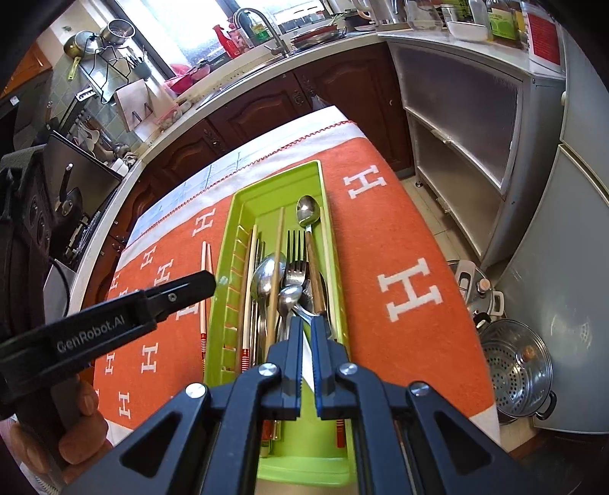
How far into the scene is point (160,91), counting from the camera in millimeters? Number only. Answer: 861
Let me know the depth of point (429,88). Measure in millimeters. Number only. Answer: 488
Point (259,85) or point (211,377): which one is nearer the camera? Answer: point (211,377)
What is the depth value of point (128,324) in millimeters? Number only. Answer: 65
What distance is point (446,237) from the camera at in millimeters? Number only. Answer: 817
